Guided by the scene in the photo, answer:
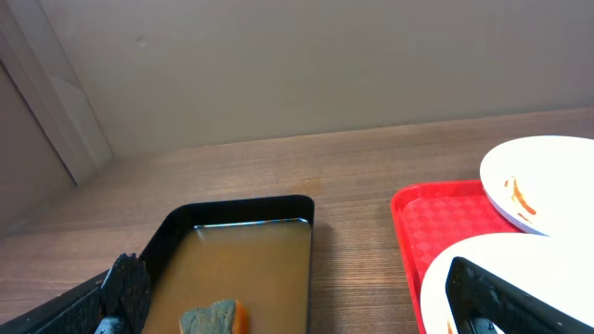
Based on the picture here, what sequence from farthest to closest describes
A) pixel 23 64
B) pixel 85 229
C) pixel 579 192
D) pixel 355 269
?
pixel 23 64 → pixel 85 229 → pixel 579 192 → pixel 355 269

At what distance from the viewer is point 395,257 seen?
0.314m

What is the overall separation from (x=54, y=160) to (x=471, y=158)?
0.759 metres

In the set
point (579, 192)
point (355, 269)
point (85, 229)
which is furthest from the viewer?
point (85, 229)

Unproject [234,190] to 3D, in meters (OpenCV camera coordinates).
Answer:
(-0.101, 0.036, 0.481)

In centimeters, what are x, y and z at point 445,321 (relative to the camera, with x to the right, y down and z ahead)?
(11.5, 11.9, 23.1)

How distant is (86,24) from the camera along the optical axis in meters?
0.566

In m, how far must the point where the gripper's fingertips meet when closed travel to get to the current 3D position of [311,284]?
0.222

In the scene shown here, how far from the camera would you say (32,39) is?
1.820 ft

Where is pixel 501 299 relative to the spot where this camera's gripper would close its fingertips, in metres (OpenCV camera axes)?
(0.049, -0.003, -0.025)

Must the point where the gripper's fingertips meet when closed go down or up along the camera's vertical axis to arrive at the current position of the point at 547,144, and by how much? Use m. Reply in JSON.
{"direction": "up", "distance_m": 0.064}

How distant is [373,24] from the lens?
1.676 ft

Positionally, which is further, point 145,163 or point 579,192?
point 145,163

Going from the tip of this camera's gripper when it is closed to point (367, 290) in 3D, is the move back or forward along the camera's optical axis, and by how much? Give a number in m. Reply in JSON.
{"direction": "forward", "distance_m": 0.190}

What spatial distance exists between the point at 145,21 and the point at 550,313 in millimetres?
664

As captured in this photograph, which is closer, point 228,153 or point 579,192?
point 579,192

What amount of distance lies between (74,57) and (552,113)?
3.015ft

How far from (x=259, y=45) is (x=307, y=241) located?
0.380 meters

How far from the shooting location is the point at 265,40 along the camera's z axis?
0.544 meters

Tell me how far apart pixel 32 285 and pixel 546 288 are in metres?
0.549

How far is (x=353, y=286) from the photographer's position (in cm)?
29.2

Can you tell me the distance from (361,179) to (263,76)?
283mm

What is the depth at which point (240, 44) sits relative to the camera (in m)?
0.553

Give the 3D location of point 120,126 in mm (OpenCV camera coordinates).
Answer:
(-401, -93, 675)

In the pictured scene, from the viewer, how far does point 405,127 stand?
580 mm

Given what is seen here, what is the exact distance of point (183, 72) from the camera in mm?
594
